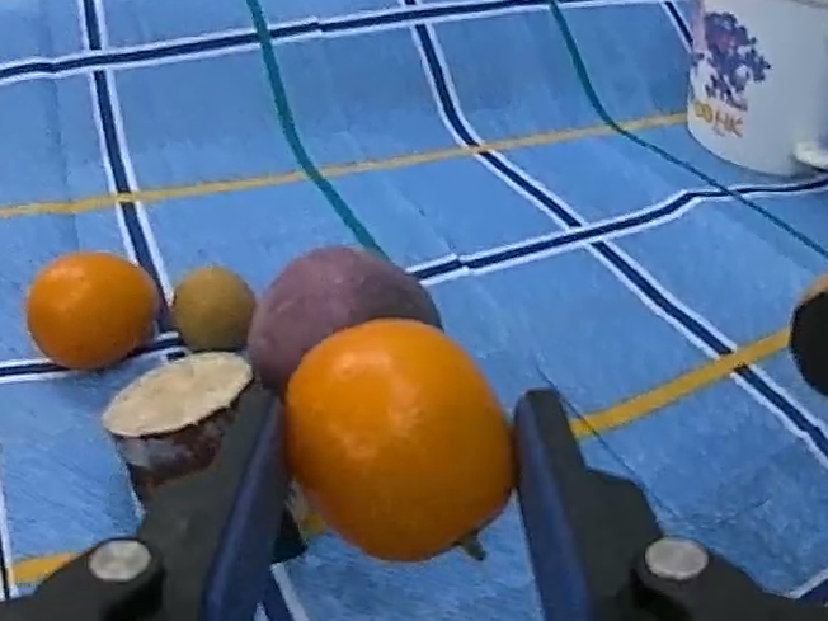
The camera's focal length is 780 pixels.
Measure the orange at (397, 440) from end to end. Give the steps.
True size ~ 3.8 cm
Edges: (328, 336), (462, 537)
Apparent size = sqrt((462 - 328)**2 + (537 - 336)**2) = 242 px
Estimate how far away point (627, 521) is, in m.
0.086
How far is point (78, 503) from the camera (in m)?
0.178
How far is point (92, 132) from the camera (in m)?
0.312
